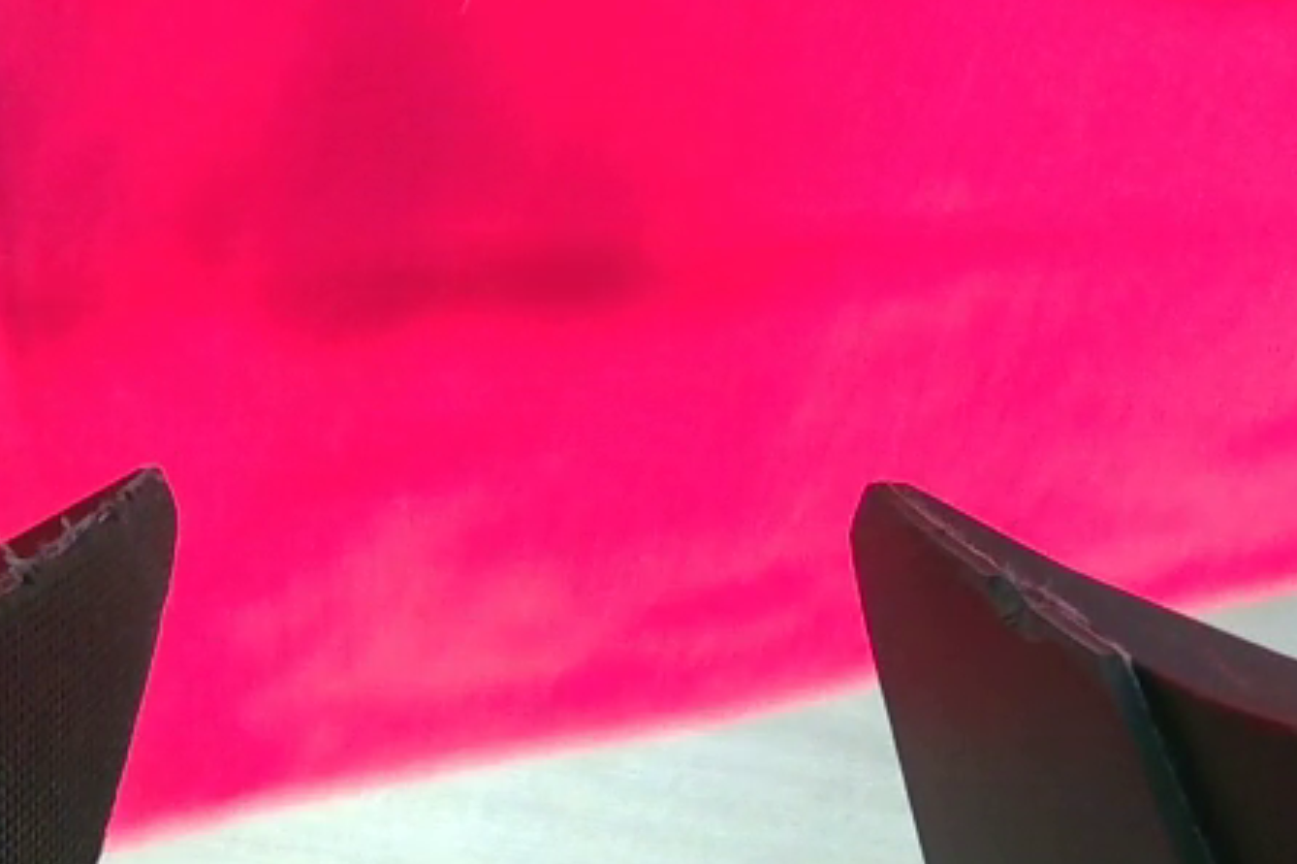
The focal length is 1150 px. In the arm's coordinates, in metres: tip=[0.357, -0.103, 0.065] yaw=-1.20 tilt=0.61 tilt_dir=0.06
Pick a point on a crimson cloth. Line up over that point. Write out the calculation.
Crimson cloth: pixel (536, 152)
Spot straight below the gripper: (462, 388)
Offset right in the picture ≈ 0.012 m
Offset up in the picture ≈ 0.040 m
Picture right, in the arm's axes = (cos(yaw), sin(yaw)) = (cos(-1.20), sin(-1.20)) = (0.362, -0.932)
Picture up, in the arm's axes = (-sin(yaw), cos(yaw)) = (0.932, 0.362)
Move = offset right * picture right + offset up * picture up = 0.012 * (0.362, -0.932) + 0.040 * (0.932, 0.362) = (0.042, 0.003) m
New position = tip + move = (0.357, -0.103) + (0.042, 0.003) = (0.399, -0.100) m
Length of the move = sqrt(0.042^2 + 0.003^2) = 0.042 m
Lined up before the move (within 0.02 m)? 0.042 >= 0.02, so no
